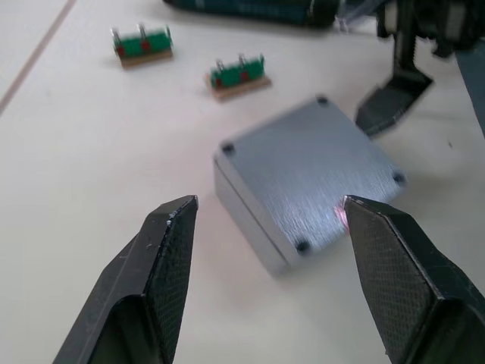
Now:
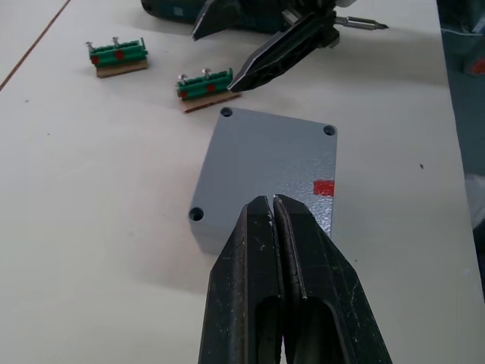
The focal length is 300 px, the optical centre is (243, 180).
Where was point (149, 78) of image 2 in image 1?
[176, 69]
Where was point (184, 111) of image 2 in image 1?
[218, 101]
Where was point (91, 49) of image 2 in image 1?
[117, 39]
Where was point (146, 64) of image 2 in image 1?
[171, 55]
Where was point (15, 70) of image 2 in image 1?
[32, 64]
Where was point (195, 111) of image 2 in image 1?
[229, 100]
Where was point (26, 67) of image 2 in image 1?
[44, 61]
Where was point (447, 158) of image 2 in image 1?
[472, 136]
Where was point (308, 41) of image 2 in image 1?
moved
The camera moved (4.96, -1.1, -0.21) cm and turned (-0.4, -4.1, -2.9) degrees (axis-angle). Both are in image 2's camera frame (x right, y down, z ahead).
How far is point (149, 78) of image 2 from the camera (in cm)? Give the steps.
Match in image 1: (176, 69)
Lens distortion: small
With the camera's turn undone = (176, 69) rotated by (0.4, 4.1, 2.9) degrees = (204, 65)
Shift in x = 204 − 149 = 55 px
Pixels from centre = 204 − 243 = -39 px
Depth = (focal length × move right − pixels from centre × move ahead) / shift = (300 × 4.96 − (-39) × (-0.21)) / 55 = (1488 − 8.19) / 55 = 1479.81 / 55 = 26.9 cm
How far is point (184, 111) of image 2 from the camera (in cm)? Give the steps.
Match in image 1: (218, 101)
Lens distortion: small
With the camera's turn undone = (218, 101) rotated by (0.4, 4.1, 2.9) degrees = (244, 98)
Shift in x = 244 − 184 = 60 px
Pixels from centre = 244 − 243 = 1 px
Depth = (focal length × move right − pixels from centre × move ahead) / shift = (300 × 4.96 − 1 × (-0.21)) / 60 = (1488 − (-0.21)) / 60 = 1488.21 / 60 = 24.8 cm
